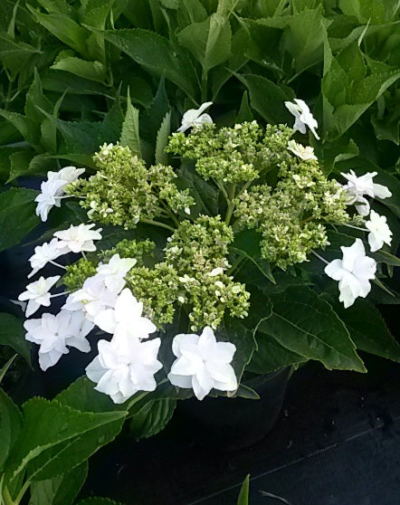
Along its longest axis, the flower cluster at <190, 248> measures 25.8 centimeters.
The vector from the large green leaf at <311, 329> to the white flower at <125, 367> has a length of 15.9 centimeters.
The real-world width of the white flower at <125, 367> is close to 4.4 centimeters.
